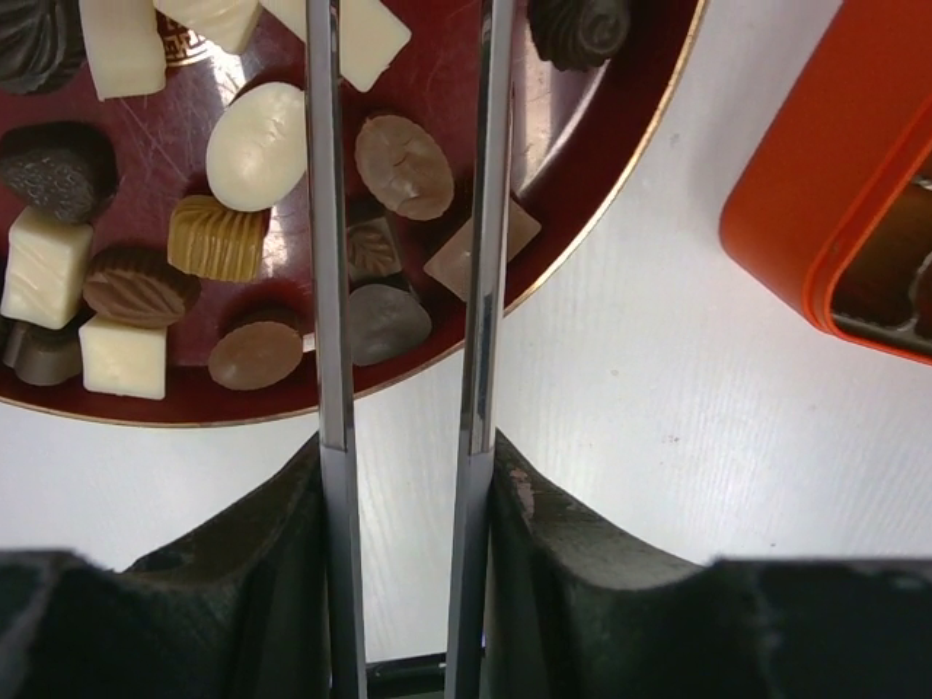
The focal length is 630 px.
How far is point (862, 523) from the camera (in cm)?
33.8
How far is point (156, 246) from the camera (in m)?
0.21
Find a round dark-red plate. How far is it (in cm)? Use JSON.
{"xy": [586, 112], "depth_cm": 19.7}
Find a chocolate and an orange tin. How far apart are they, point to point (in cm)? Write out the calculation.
Chocolate: at (54, 156), depth ~ 17.7 cm
Orange tin: at (873, 217), depth ~ 17.0 cm
Difference across the image ~ 22.8 cm
Depth difference = 17.7 - 17.0 = 0.7 cm
Distance = sqrt(difference across the image**2 + depth difference**2) = sqrt(22.8**2 + 0.7**2) = 22.8 cm
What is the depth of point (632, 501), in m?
0.31
